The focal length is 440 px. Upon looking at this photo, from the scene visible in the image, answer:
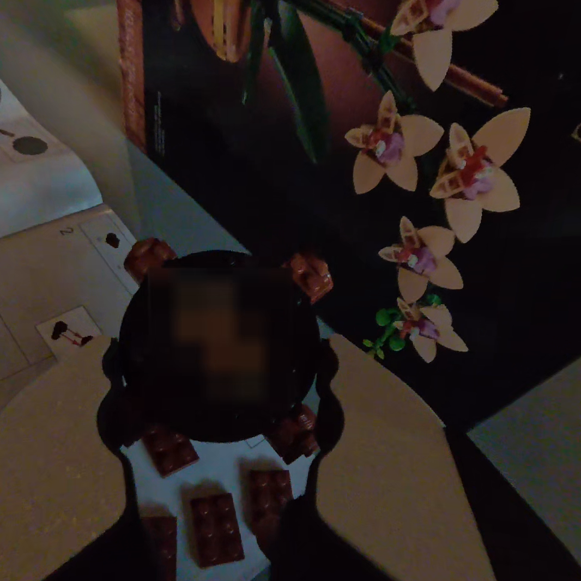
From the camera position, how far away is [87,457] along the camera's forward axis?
73 millimetres

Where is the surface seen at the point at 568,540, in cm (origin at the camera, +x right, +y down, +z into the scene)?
(11.2, 10.5, 18.1)

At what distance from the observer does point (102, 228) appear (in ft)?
0.760

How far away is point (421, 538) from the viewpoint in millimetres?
66

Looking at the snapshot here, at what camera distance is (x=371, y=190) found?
177 millimetres

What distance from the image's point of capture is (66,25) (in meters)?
0.367

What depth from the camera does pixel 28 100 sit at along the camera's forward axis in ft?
0.960

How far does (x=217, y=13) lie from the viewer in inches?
7.77

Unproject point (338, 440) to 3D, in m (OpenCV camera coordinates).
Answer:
(0.009, 0.030, 0.085)

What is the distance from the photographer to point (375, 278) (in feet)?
0.631

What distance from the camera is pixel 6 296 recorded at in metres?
0.189
